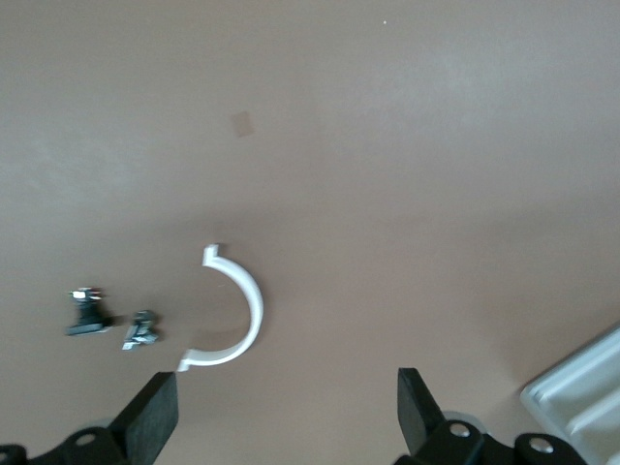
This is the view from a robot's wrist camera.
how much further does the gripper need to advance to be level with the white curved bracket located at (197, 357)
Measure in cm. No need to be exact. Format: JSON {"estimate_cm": 37}
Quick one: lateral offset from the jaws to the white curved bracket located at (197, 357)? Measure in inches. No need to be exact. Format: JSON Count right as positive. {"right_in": -6}
